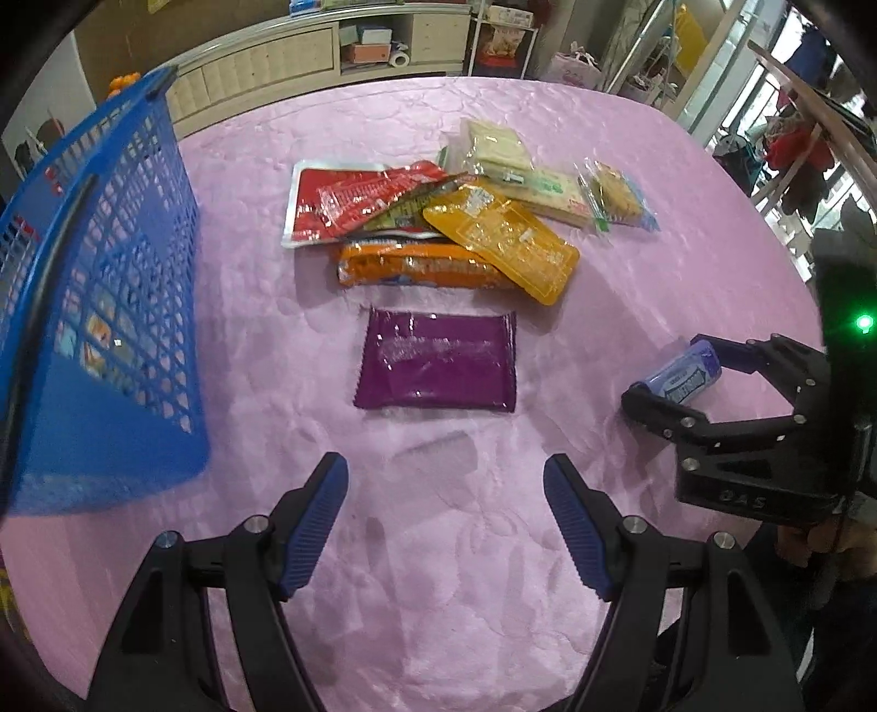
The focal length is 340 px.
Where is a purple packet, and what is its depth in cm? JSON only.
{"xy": [437, 365], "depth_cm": 16.3}
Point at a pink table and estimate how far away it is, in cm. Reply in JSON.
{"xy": [603, 137], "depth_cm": 29.7}
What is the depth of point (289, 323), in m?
0.171
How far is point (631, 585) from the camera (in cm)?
5.2
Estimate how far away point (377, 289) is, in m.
0.184
